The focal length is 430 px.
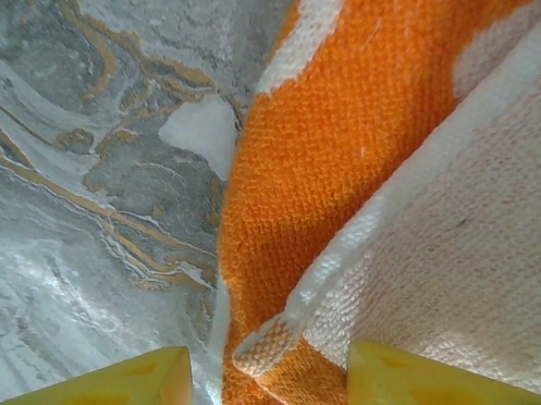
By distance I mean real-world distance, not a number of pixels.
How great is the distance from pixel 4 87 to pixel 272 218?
7.8 cm

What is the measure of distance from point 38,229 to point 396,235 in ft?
0.30

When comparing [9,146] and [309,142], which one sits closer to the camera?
[309,142]

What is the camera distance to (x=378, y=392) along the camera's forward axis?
71mm

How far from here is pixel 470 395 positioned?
6.9 cm

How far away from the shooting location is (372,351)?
3.34 inches

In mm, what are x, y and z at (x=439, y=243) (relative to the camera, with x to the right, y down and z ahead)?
(33, 8, 83)

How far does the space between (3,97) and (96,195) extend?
34mm

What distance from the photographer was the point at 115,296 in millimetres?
114

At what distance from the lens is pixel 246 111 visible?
10.8cm

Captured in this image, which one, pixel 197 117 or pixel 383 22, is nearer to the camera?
pixel 383 22

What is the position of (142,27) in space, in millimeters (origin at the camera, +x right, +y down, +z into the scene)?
(-32, -44, 105)

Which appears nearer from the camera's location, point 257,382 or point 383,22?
point 383,22

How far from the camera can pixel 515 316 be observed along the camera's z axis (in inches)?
3.30

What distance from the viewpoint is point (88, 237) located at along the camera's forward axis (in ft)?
0.37

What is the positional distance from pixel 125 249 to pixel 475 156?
8.6cm

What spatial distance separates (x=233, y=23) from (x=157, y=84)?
0.02m

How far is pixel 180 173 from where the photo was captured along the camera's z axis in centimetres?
11.0

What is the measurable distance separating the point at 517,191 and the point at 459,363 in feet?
0.12

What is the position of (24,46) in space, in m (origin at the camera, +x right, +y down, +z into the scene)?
(-0.062, -0.039, 0.106)

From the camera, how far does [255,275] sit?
9.2cm
